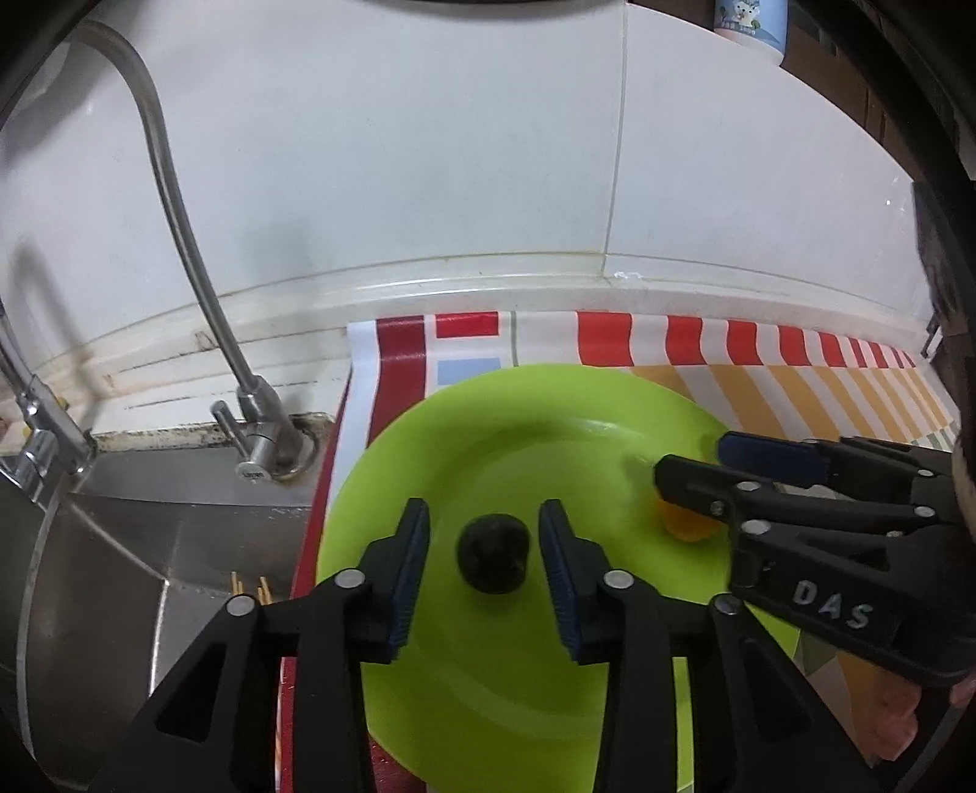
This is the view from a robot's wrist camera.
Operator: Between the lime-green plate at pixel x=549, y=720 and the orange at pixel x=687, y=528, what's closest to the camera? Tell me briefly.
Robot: The nearer one is the lime-green plate.
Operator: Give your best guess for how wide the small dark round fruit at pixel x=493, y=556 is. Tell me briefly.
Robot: Around 1.1 inches, I'd say.
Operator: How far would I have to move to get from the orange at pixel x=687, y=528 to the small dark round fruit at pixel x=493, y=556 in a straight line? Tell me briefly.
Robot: Around 3.4 inches, point to point.
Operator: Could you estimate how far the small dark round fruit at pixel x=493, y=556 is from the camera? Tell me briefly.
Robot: It's about 5.1 inches away.
